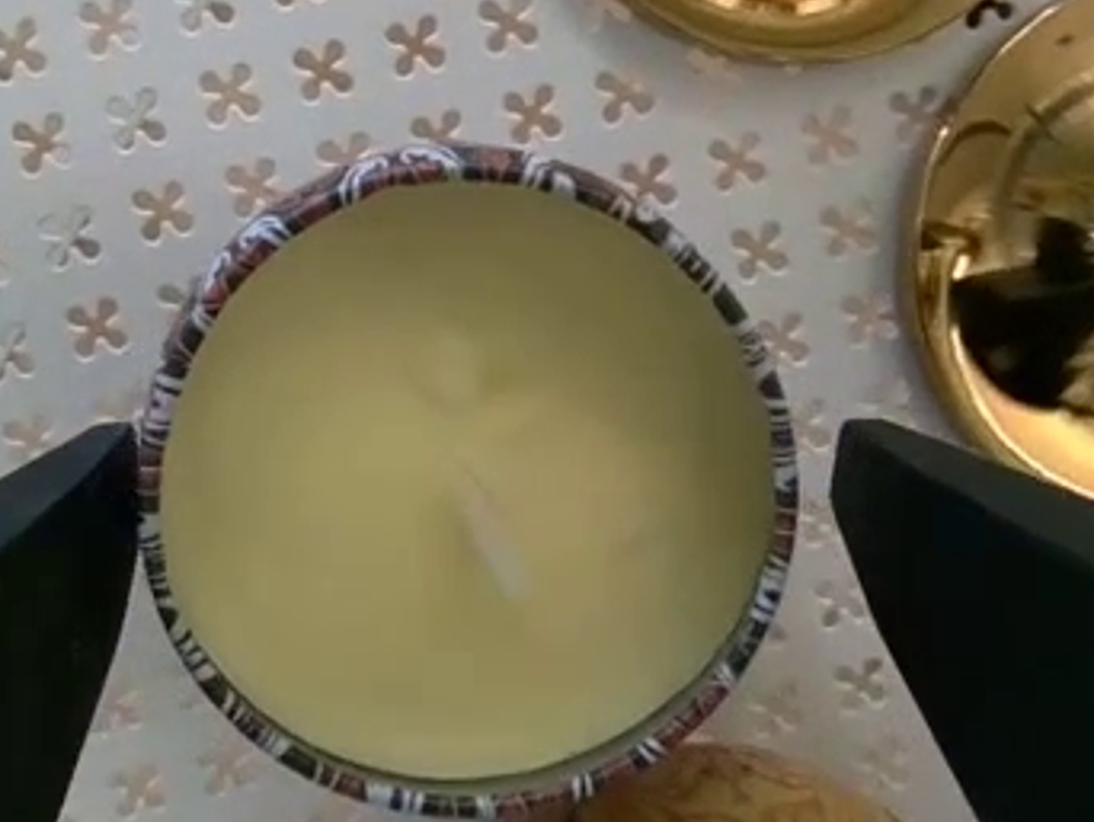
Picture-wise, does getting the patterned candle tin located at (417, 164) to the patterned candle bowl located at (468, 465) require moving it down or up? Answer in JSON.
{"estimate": "down"}

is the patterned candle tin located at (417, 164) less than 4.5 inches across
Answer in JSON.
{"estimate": true}

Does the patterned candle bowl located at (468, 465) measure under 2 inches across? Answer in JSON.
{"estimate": false}

